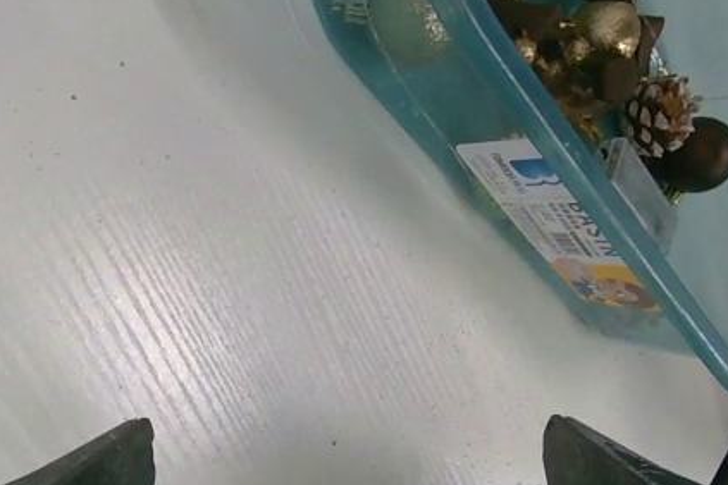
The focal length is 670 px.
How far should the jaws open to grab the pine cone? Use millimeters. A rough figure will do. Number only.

39

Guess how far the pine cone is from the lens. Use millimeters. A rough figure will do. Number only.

378

